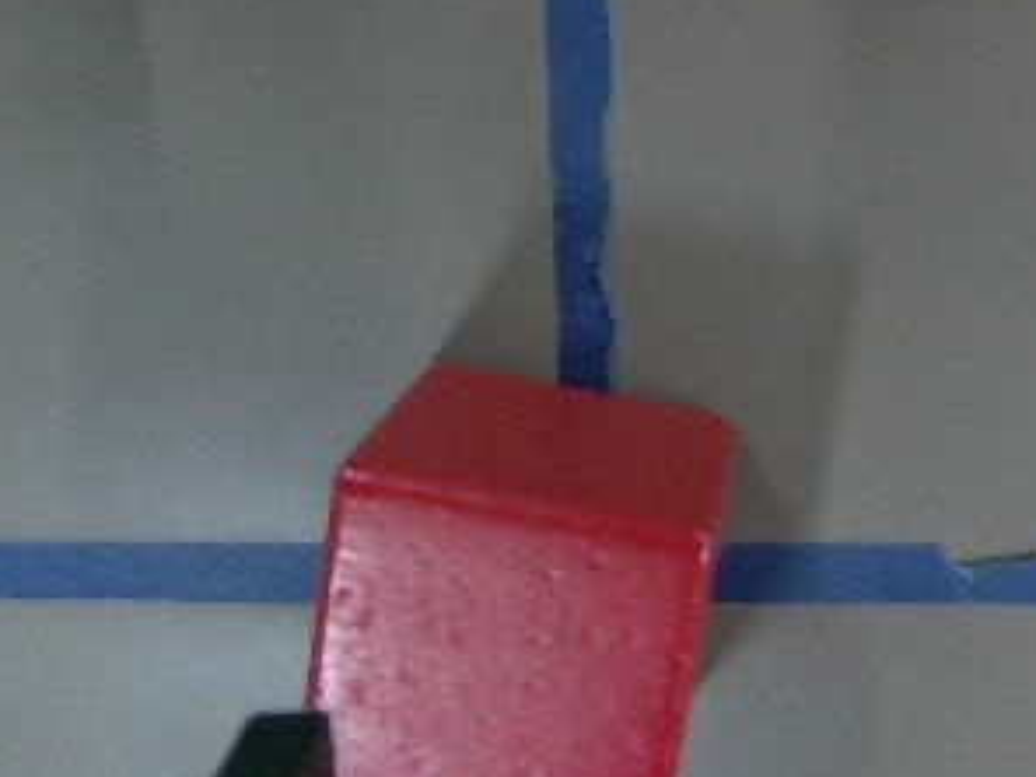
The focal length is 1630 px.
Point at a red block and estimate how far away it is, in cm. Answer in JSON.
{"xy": [526, 526], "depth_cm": 20.8}
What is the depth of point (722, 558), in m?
0.256
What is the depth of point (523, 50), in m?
0.247
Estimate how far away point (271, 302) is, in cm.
25.6
